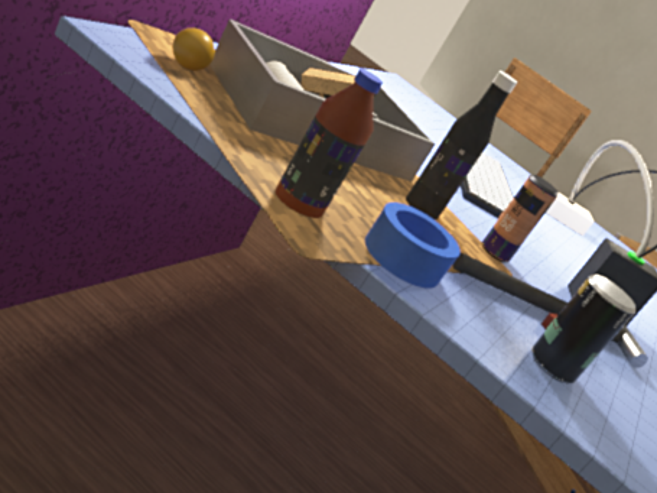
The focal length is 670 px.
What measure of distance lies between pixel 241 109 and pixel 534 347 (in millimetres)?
509

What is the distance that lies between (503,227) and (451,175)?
0.370 ft

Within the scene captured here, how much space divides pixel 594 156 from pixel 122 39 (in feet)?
3.047

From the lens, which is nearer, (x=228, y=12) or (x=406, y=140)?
(x=406, y=140)

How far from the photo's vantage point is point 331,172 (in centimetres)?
76.6

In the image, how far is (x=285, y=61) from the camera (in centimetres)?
110.2

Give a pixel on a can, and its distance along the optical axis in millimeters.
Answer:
[582,330], 735 millimeters

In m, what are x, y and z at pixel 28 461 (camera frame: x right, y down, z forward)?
(-0.511, 0.372, 1.238)

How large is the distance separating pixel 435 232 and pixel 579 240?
66.3 cm

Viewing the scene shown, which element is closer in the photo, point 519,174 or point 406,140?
point 406,140

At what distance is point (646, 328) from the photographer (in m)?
1.108

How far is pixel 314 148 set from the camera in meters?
0.759

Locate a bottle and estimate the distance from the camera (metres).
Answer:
[459,151], 0.949 metres

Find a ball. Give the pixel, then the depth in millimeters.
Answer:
[192, 49], 961 millimeters

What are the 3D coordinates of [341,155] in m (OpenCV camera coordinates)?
(0.016, -0.101, 0.756)

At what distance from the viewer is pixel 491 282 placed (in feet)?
2.910

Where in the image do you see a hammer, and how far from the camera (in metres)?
[540, 301], 0.907 metres

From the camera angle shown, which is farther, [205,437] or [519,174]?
[519,174]

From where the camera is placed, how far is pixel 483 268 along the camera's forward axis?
34.59 inches

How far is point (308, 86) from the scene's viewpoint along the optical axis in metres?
1.033

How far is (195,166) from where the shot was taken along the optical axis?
1697 millimetres
